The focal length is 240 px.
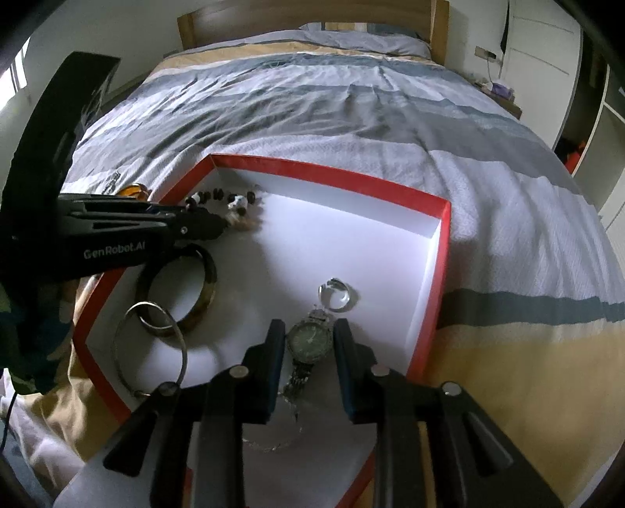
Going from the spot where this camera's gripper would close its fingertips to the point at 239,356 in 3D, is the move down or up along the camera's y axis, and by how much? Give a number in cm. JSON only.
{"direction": "down", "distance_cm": 1.9}

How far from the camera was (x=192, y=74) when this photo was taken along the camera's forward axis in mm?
736

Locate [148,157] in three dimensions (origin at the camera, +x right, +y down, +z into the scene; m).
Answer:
(-0.241, -0.158, 0.274)

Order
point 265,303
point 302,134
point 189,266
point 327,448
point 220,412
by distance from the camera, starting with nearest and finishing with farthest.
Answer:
1. point 220,412
2. point 327,448
3. point 265,303
4. point 189,266
5. point 302,134

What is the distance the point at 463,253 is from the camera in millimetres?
144

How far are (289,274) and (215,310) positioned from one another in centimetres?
5.5

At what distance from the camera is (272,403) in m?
0.07

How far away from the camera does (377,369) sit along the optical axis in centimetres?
7.9

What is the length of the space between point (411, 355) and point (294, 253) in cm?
10.0

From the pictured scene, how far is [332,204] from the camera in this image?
17.8 cm

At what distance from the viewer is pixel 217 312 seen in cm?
14.7

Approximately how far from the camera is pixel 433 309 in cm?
10.1

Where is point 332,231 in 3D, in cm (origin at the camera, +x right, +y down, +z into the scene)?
(1.7, -2.3, 17.0)

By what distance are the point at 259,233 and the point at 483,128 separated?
15.71 inches

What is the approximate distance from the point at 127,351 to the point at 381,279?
7.46 inches

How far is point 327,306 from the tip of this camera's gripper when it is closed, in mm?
19

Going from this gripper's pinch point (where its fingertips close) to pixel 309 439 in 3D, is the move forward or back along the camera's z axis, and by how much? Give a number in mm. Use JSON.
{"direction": "back", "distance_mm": 26}

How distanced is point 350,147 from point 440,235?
13.9cm

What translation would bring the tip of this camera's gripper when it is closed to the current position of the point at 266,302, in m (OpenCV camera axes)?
(-0.028, -0.012, 0.019)

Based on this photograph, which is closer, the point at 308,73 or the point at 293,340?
the point at 293,340

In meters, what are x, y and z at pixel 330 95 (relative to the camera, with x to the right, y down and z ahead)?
(0.037, -0.286, 0.338)

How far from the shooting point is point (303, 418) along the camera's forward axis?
110 mm

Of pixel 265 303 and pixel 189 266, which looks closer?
pixel 265 303

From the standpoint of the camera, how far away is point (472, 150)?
0.23m

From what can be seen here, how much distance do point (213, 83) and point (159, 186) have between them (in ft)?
1.84

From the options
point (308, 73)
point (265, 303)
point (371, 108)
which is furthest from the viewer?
point (308, 73)

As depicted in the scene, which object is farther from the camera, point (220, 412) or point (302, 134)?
point (302, 134)
